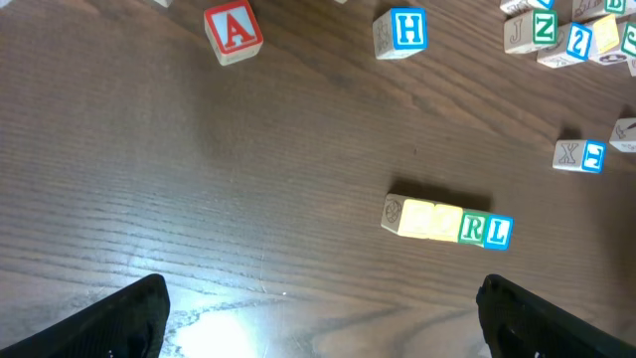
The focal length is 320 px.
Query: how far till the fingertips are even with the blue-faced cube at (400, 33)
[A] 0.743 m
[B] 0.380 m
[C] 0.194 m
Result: [C] 0.194 m
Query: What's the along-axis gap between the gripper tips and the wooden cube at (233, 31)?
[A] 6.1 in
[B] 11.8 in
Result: [A] 6.1 in
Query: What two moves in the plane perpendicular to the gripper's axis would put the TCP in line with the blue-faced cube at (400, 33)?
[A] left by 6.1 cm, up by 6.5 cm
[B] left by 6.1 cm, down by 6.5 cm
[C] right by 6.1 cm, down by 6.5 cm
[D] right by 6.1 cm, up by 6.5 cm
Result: [D] right by 6.1 cm, up by 6.5 cm
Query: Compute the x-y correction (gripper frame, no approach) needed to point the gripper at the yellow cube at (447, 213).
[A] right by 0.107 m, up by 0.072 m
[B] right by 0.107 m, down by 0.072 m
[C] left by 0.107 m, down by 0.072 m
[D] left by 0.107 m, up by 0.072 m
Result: [B] right by 0.107 m, down by 0.072 m
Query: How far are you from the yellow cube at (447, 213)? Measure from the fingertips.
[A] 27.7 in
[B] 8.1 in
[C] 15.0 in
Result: [B] 8.1 in
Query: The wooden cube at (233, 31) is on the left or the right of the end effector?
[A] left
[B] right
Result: [A] left
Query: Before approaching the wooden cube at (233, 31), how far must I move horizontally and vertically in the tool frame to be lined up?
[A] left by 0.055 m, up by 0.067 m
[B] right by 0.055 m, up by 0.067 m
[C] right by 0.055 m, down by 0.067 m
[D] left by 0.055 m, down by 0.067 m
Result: [A] left by 0.055 m, up by 0.067 m
